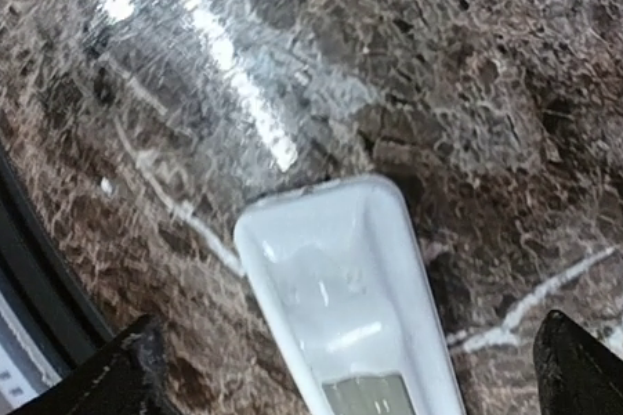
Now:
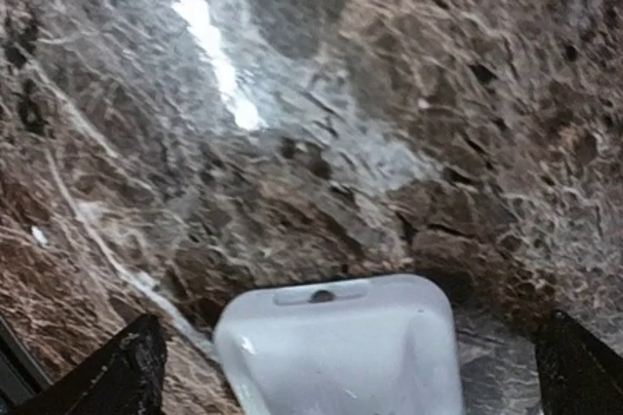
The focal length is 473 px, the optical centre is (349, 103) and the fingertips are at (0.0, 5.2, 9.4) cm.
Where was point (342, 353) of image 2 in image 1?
[320, 231]
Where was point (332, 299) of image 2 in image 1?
[312, 192]
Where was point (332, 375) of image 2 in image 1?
[314, 249]
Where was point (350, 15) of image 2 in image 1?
out of view
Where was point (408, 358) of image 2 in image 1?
[369, 230]
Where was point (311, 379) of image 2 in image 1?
[300, 252]
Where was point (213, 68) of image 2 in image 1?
[229, 43]
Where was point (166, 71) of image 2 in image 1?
[198, 49]
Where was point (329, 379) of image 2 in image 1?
[313, 253]
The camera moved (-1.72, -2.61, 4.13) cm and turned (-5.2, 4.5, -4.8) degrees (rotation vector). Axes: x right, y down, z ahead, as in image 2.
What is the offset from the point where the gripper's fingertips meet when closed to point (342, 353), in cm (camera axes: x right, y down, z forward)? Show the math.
In image 1: (320, 231)
Lens distortion: too large to triangulate
Estimated depth ≈ 7.7 cm
Right of the camera ≈ -0.1 cm
Down from the camera ≈ 4.5 cm
Offset = (right, down, depth) − fingertips = (-0.1, 4.5, 7.7) − (0.0, 5.2, 9.4) = (-0.1, -0.7, -1.7) cm
Between the fingers? maybe
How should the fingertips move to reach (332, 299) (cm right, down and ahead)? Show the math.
In image 1: (312, 192)
Lens distortion: small
Without the rotation = (312, 192) rotated by (5.2, -4.5, 4.8) degrees = (269, 144)
Shift in y = 144 − 299 = -155 px
Pixels from centre = 144 − 103 = 41 px
Depth = (focal length × move down − pixels from centre × move ahead) ÷ shift = (473 × (-2.61) − 41 × 4.13) ÷ (-155) = (-1234.53 − 169.33) ÷ (-155) = -1403.86 ÷ (-155) = 9.1 cm
Right of the camera ≈ -0.3 cm
Down from the camera ≈ 4.0 cm
Offset = (right, down, depth) − fingertips = (-0.3, 4.0, 9.1) − (0.0, 5.2, 9.4) = (-0.3, -1.2, -0.3) cm
Between the fingers? maybe
